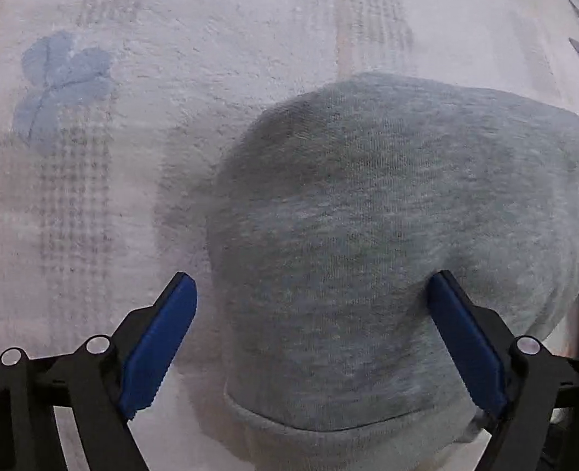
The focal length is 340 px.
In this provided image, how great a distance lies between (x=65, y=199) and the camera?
181 millimetres

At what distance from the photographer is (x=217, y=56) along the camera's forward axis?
0.204 meters

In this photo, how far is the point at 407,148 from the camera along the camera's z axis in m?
0.115

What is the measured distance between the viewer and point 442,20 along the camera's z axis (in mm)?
246

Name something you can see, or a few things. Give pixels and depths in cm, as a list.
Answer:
- soft grey knitted sweatshirt [394, 229]: 11.6 cm

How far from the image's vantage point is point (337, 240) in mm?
116

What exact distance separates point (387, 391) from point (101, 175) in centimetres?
19.7

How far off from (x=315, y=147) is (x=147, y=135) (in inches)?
5.12

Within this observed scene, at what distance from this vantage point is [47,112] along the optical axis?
176 millimetres

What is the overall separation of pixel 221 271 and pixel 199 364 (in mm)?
96

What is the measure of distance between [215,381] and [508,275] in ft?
0.583

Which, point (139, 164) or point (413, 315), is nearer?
point (413, 315)

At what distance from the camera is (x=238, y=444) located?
0.200 meters

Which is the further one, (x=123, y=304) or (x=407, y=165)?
(x=123, y=304)

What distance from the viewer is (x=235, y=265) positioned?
0.425 ft

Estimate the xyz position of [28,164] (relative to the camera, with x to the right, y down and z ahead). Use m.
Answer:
(-0.177, -0.040, 0.172)

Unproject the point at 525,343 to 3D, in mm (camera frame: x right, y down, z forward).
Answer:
(62, 32, 71)

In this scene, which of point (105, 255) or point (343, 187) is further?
point (105, 255)
